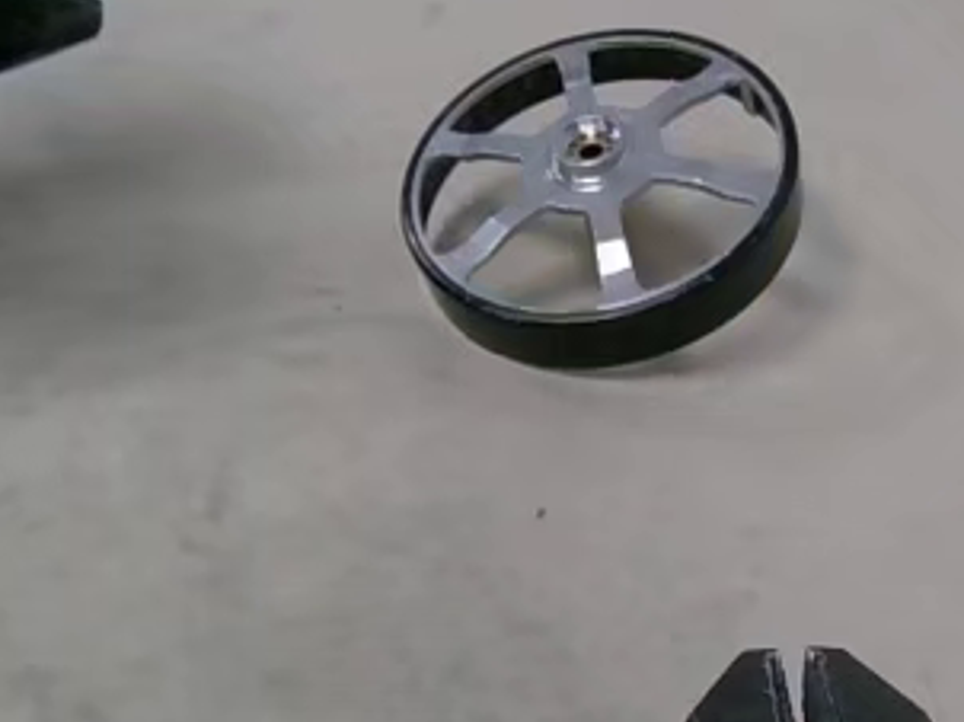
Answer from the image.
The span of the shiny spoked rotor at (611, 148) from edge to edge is 7.7 cm.
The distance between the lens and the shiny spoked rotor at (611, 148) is 23.9 cm.
